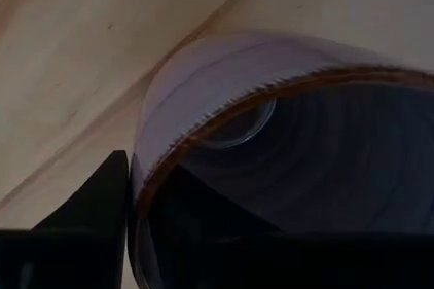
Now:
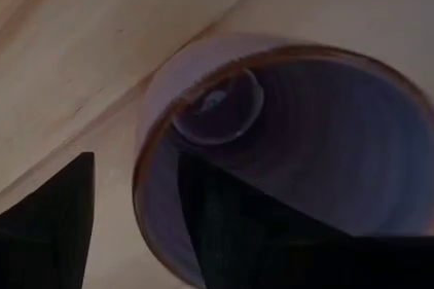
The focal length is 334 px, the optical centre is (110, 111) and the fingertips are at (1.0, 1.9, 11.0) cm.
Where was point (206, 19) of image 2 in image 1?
[211, 6]
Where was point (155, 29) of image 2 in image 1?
[152, 21]
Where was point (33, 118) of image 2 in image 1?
[26, 125]
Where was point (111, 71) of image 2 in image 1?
[107, 69]
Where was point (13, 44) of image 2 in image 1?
out of view
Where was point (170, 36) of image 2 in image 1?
[170, 28]
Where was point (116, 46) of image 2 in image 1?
[109, 43]
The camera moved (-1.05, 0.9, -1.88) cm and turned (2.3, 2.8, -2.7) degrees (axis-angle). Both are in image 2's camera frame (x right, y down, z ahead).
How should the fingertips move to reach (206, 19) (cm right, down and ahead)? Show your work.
Match in image 1: (211, 6)
Lens distortion: small
Without the rotation = (211, 6) rotated by (-2.3, -2.8, 2.7) degrees = (197, 26)
Disparity in x = 197 − 206 = -9 px, too small to triangulate
Estimated depth ≈ 18.0 cm
Right of the camera = (x − centre x) × depth ÷ focal length = (206 − 110) × 18.0 ÷ 334 = 5.2 cm
Down from the camera = (y − centre y) × depth ÷ focal length = (19 − 111) × 18.0 ÷ 334 = -5.0 cm
From the fingertips = (right, down, depth) − fingertips = (5.2, -5.0, 18.0) − (1.0, 1.9, 11.0) = (4.2, -6.9, 7.0) cm
Would the fingertips close on that exact spot? no
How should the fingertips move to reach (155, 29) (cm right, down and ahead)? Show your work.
Match in image 1: (152, 21)
Lens distortion: small
Without the rotation = (152, 21) rotated by (-2.3, -2.8, 2.7) degrees = (139, 37)
Disparity in x = 139 − 155 = -16 px
Pixels from centre = 139 − 110 = 29 px
Depth = (focal length × move right − pixels from centre × move ahead) ÷ disparity = (334 × (-1.05) − 29 × (-1.88)) ÷ (-16) = (-350.7 − (-54.52)) ÷ (-16) = -296.18 ÷ (-16) = 18.5 cm
Right of the camera = (x − centre x) × depth ÷ focal length = (155 − 110) × 18.5 ÷ 334 = 2.5 cm
Down from the camera = (y − centre y) × depth ÷ focal length = (29 − 111) × 18.5 ÷ 334 = -4.5 cm
From the fingertips = (right, down, depth) − fingertips = (2.5, -4.5, 18.5) − (1.0, 1.9, 11.0) = (1.5, -6.4, 7.5) cm
Would the fingertips close on that exact spot? no
